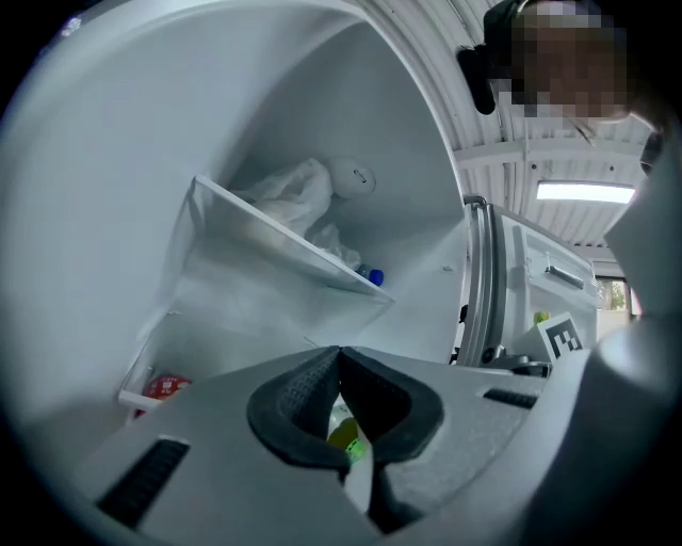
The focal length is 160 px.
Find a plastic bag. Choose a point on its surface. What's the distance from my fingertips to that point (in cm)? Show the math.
Where the fingertips would meet: at (351, 344), depth ≈ 11.0 cm
Plastic bag: at (327, 239), depth ≈ 33.2 cm
Forward = object depth − fingertip depth = 33.2 − 11.0 = 22.2 cm
Right of the fingertips ≈ -3.5 cm
Down from the fingertips ≈ -11.9 cm
Distance = √(forward² + right² + down²) = √(22.2² + (-3.5)² + (-11.9)²) = 25.4 cm
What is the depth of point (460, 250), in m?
0.311
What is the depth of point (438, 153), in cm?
21.5
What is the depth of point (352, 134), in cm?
23.2
